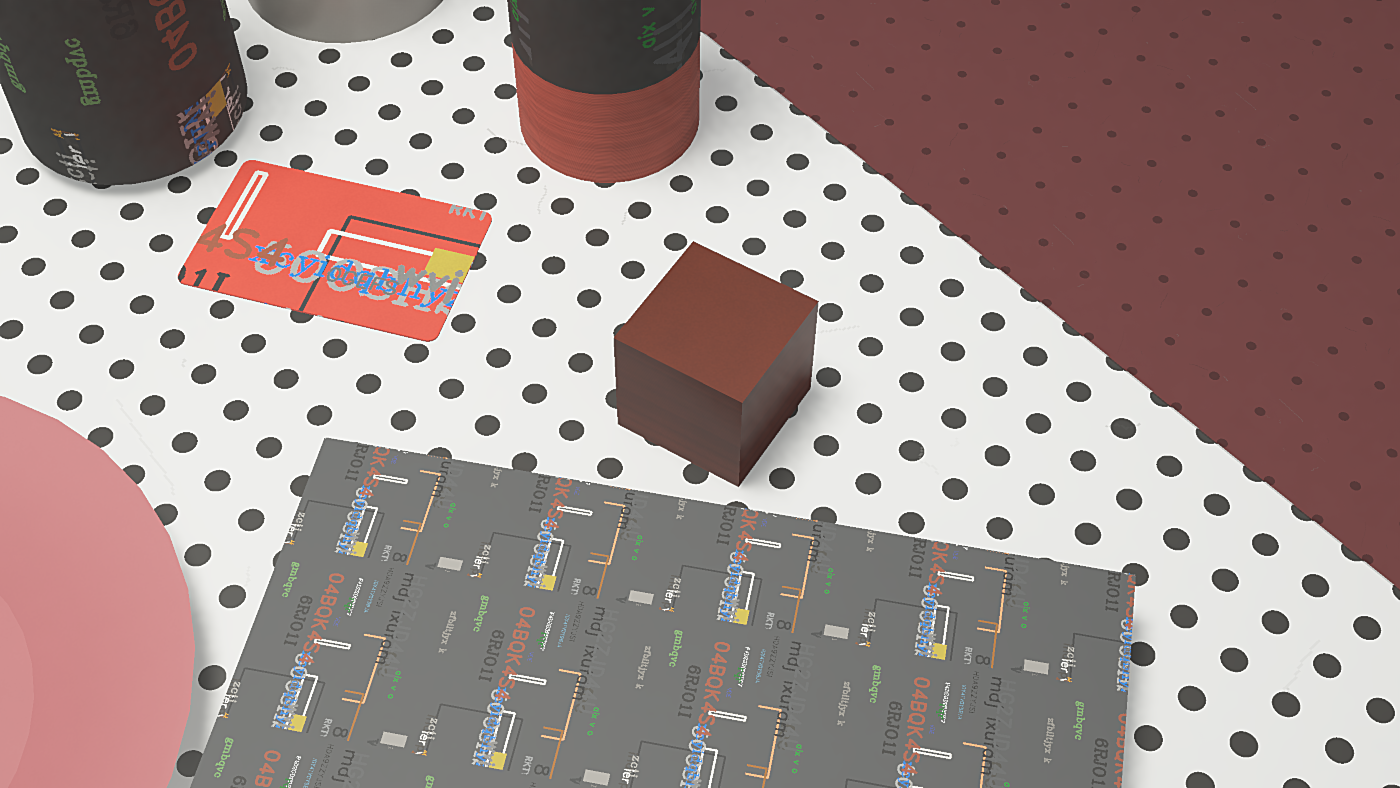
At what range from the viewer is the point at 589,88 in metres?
0.568

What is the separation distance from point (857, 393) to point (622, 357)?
7.8 cm

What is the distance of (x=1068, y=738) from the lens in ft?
1.521

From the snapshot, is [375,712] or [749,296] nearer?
[375,712]

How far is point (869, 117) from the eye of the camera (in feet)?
6.183

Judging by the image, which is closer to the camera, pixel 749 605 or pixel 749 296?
pixel 749 605

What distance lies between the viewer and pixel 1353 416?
1.670 metres

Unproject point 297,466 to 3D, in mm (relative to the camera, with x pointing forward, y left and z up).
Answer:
(537, 116, -21)

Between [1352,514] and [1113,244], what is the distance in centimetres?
34.8

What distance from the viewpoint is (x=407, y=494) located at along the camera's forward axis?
1.656 feet

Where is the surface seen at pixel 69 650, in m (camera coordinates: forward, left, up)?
(0.492, 0.167, -0.068)

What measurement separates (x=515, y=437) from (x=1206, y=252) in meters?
1.359

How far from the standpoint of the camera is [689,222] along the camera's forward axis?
59.3cm

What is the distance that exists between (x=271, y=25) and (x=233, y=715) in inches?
10.88

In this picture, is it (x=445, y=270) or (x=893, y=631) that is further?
(x=445, y=270)

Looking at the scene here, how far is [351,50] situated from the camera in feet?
2.091

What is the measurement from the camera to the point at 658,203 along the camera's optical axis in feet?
1.959
